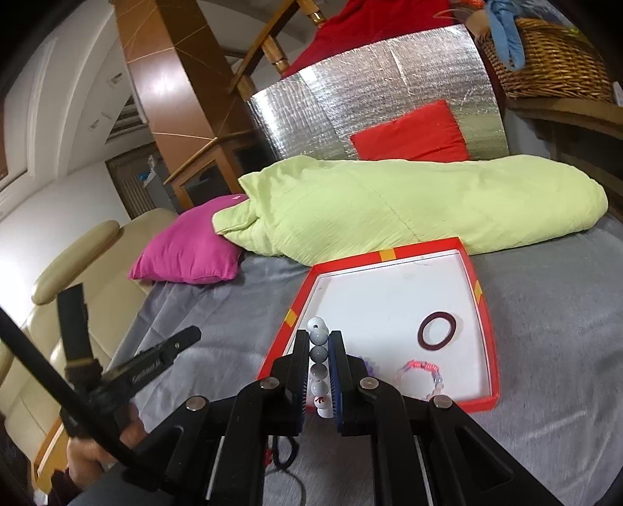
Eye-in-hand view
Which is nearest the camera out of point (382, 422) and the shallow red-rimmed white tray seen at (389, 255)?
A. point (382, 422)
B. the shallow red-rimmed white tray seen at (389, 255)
A

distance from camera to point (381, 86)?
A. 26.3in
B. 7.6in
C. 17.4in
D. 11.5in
A

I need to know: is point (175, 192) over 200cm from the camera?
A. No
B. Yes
A

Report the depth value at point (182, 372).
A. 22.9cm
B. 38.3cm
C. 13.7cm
B

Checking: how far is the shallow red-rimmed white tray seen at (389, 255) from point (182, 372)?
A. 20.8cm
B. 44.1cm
B

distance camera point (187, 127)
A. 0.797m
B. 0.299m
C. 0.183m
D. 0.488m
A

